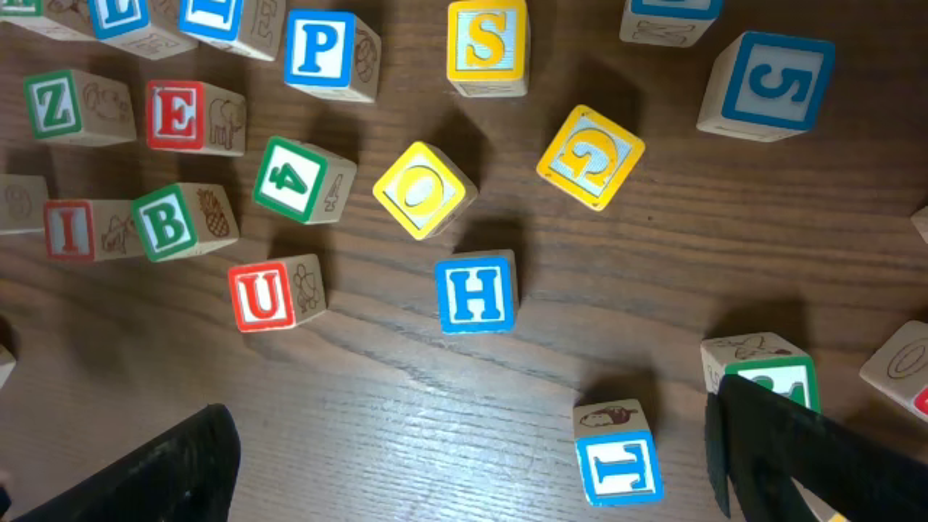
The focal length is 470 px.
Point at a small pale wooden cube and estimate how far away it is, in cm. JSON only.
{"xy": [23, 193], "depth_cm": 25.3}
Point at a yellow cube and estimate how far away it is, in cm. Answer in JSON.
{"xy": [595, 151], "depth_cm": 17.5}
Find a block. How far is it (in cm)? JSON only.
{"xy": [424, 190], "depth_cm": 19.0}
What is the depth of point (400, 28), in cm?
21.4
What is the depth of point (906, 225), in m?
0.183
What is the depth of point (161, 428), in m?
0.269
